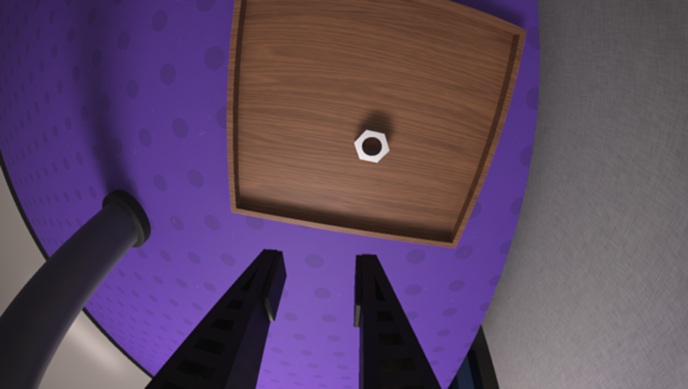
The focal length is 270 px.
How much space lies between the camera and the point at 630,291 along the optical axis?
276 millimetres

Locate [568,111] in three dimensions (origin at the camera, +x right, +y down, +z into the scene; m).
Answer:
(0.553, -0.205, 0.475)

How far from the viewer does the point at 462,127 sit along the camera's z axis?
0.704ft

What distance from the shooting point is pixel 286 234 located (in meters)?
0.288

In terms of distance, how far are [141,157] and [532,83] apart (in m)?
0.423

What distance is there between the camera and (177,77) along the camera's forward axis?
0.209m

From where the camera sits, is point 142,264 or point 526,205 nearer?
point 142,264

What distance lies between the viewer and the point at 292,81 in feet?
0.679

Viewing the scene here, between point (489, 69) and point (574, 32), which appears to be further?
point (574, 32)

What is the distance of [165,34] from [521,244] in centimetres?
103.1

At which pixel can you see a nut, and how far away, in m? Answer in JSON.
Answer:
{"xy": [367, 153], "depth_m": 0.224}

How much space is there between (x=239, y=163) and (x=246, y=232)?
88mm

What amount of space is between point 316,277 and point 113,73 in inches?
13.83

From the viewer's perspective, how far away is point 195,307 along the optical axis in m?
0.388

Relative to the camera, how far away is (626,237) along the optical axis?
0.307 meters

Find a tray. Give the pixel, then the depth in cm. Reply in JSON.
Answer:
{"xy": [355, 84], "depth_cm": 20.5}

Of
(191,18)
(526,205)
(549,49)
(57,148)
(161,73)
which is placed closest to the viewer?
(191,18)

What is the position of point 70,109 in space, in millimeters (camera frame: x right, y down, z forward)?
(-390, -122, 224)

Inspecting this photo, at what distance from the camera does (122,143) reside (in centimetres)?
24.6
